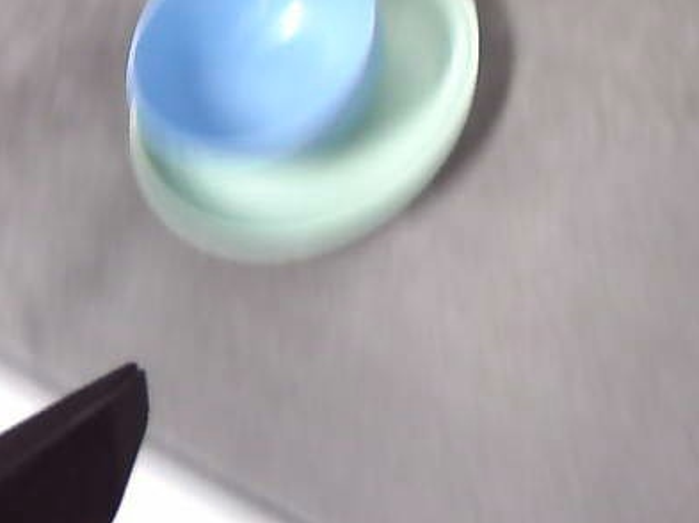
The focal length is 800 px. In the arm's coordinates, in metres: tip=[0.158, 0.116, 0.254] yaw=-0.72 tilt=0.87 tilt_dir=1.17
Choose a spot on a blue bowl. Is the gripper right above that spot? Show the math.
Blue bowl: pixel (253, 38)
Going straight down, the gripper lands at: (635, 504)
Error right in the image ≈ -0.182 m
Error up in the image ≈ 0.244 m
Image right, in the arm's axes = (cos(yaw), sin(yaw)) = (cos(-0.72), sin(-0.72)) = (0.752, -0.659)
Image up, in the arm's axes = (-sin(yaw), cos(yaw)) = (0.659, 0.752)
Move = error right × image right + error up × image up = -0.182 × (0.752, -0.659) + 0.244 × (0.659, 0.752) = (0.024, 0.303) m
Target = tip + move = (0.158, 0.116) + (0.024, 0.303) = (0.182, 0.419) m
Length of the move = √(0.024² + 0.303²) = 0.304 m
Lined up (within 0.02 m)? 0.304 ≥ 0.02, so no
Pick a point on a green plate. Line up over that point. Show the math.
Green plate: pixel (292, 207)
Going straight down, the gripper lands at: (635, 504)
Error right in the image ≈ -0.160 m
Error up in the image ≈ 0.146 m
Image right, in the arm's axes = (cos(yaw), sin(yaw)) = (cos(-0.72), sin(-0.72)) = (0.752, -0.659)
Image up, in the arm's axes = (-sin(yaw), cos(yaw)) = (0.659, 0.752)
Move = error right × image right + error up × image up = -0.160 × (0.752, -0.659) + 0.146 × (0.659, 0.752) = (-0.024, 0.215) m
Target = tip + move = (0.158, 0.116) + (-0.024, 0.215) = (0.134, 0.331) m
Length of the move = √((-0.024)² + 0.215²) = 0.216 m
Already lined up (within 0.02 m)? 0.216 ≥ 0.02, so no
